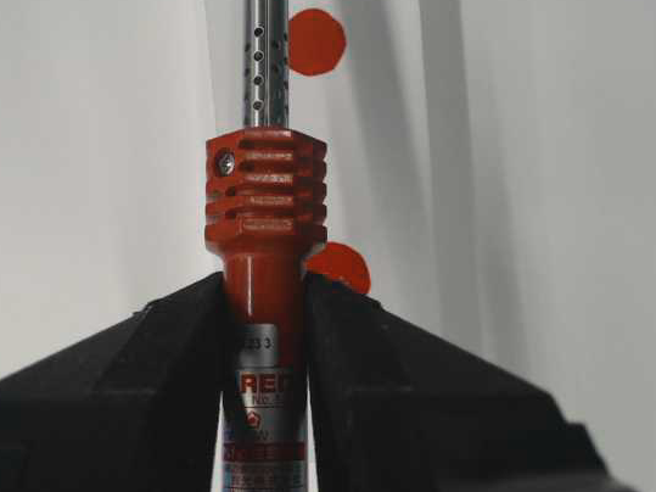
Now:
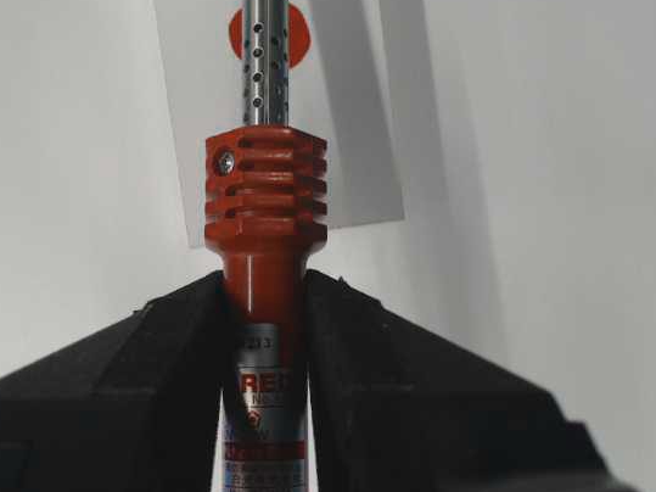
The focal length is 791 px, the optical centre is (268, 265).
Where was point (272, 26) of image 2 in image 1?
moved
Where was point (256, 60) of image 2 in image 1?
moved
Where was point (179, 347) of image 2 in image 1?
on the gripper
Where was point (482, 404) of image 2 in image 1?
on the gripper
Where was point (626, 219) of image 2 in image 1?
out of view
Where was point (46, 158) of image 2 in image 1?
hidden
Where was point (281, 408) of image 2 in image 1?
moved
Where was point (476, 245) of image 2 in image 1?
hidden
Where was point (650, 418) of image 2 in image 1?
out of view
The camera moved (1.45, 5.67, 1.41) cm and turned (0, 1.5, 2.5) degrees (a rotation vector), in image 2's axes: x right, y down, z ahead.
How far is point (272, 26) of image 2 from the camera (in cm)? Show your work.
Same point in image 1: it moved, so can't triangulate
Depth by eye ≈ 15.5 cm
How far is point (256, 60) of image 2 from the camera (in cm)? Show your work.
Same point in image 1: it moved, so can't triangulate
Depth by eye ≈ 15.4 cm
